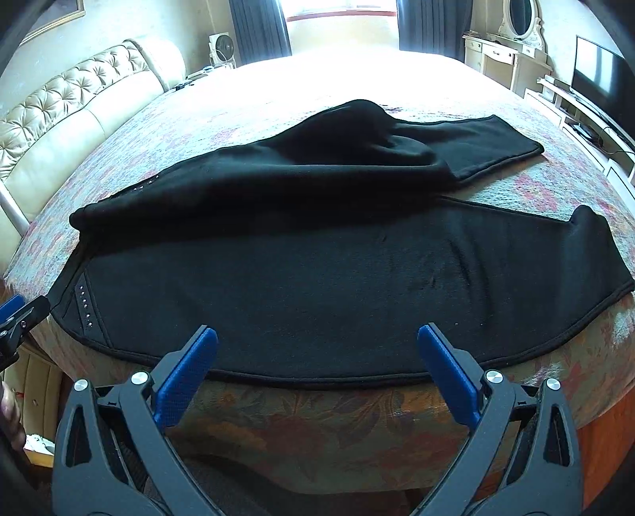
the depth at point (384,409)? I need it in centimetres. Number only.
14.0
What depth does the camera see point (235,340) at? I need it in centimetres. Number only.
17.5
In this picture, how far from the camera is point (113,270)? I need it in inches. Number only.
9.1
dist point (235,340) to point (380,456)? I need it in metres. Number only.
0.138
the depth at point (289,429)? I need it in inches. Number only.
5.7
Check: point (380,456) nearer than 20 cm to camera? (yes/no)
yes
